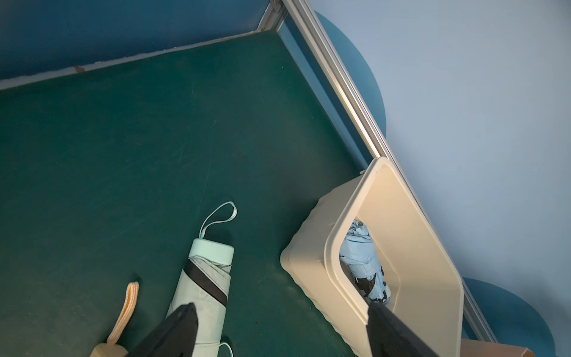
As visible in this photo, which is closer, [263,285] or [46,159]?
[46,159]

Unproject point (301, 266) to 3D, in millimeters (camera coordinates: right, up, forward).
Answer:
(25, -94, 257)

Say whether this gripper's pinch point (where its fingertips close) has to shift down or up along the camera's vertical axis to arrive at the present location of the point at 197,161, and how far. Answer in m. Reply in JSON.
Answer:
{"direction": "up", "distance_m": 0.086}

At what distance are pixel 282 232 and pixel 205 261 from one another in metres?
0.134

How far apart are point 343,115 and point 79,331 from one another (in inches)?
19.80

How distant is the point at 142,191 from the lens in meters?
0.242

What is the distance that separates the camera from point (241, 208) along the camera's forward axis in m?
0.306

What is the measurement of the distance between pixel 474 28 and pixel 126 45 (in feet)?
1.614

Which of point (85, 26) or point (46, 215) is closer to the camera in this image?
point (46, 215)

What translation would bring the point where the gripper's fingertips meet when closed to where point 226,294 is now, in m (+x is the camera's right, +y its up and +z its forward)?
(-0.067, -0.069, 0.144)

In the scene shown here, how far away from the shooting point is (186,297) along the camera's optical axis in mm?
215

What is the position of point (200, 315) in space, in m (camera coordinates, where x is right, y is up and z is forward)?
(-0.089, -0.129, 0.217)

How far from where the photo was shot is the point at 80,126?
225mm

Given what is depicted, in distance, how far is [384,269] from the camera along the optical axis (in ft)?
1.342

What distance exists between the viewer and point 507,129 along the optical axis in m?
0.323

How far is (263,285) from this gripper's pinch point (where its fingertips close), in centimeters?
22.0

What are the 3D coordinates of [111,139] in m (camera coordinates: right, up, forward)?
(-0.204, 0.055, 0.238)

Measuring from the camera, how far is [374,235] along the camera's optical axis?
391 mm

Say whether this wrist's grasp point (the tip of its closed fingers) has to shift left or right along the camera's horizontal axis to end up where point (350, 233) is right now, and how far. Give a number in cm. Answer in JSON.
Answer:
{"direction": "right", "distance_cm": 11.8}

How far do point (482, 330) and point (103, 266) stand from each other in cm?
81.1

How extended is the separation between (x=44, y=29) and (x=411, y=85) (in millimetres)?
512

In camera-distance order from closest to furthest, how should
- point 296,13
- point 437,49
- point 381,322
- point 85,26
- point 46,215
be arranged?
1. point 381,322
2. point 46,215
3. point 85,26
4. point 437,49
5. point 296,13

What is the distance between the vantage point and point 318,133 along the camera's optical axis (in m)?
0.438

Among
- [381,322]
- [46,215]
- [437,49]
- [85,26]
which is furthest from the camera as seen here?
[437,49]

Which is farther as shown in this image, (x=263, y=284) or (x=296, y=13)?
(x=296, y=13)

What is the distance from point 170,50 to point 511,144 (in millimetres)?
577

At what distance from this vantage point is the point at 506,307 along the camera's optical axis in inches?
19.04
